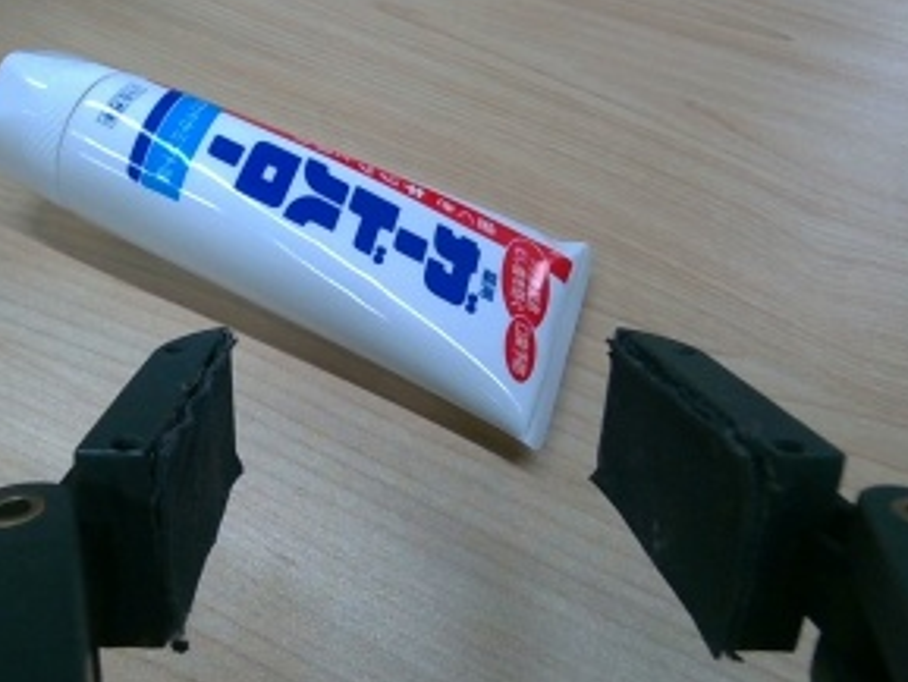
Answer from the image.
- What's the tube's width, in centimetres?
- around 3.9 cm
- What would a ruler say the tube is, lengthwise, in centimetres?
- around 15.3 cm
